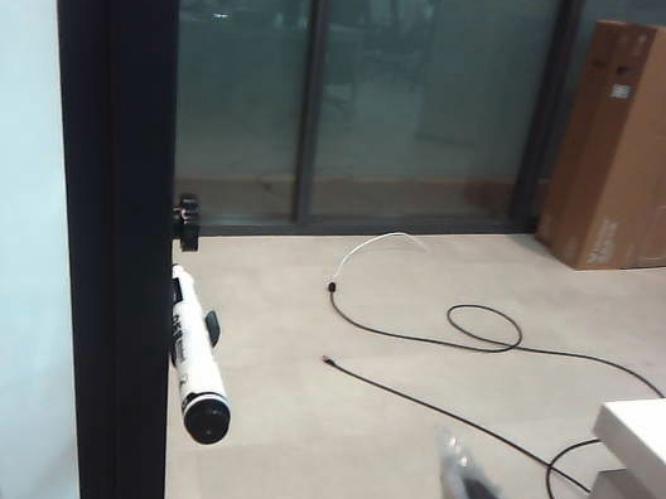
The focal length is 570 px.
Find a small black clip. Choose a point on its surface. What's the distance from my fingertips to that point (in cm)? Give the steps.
Where the fingertips would meet: at (216, 465), depth ≈ 9.6 cm
Small black clip: at (188, 221), depth ≈ 21.1 cm
Forward = object depth - fingertip depth = 21.1 - 9.6 = 11.5 cm
Right of the fingertips ≈ -2.1 cm
Down from the fingertips ≈ -4.5 cm
Straight-line distance = sqrt(forward^2 + right^2 + down^2) = sqrt(11.5^2 + (-2.1)^2 + (-4.5)^2) = 12.5 cm
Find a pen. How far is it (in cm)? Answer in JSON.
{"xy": [193, 366], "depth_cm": 20.3}
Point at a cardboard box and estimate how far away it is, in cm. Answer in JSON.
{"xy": [616, 144], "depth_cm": 222.3}
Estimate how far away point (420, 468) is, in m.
1.304
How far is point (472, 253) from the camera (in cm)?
249.7
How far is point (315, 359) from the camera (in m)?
1.658
